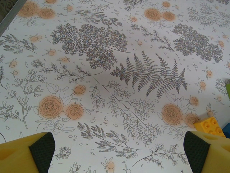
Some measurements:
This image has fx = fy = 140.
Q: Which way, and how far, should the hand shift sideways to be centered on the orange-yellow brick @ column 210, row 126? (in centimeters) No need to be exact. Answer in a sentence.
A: Taken left-right from the claw, the orange-yellow brick @ column 210, row 126 is located 16 cm to the right.
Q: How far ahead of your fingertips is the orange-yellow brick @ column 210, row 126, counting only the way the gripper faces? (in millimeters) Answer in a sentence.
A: The forward offset of the orange-yellow brick @ column 210, row 126 from the gripper's fingertips along the approach axis is 117 mm.
